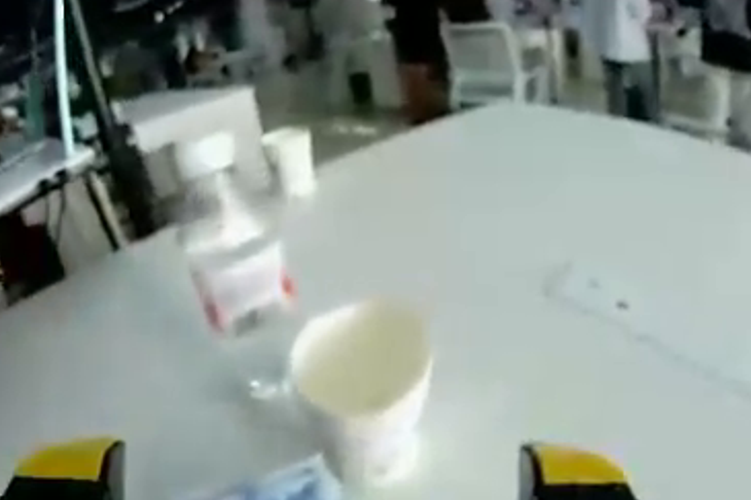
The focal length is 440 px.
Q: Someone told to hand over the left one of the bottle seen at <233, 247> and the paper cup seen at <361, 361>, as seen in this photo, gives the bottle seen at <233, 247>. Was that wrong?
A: no
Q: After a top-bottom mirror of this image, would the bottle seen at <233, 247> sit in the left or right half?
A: left
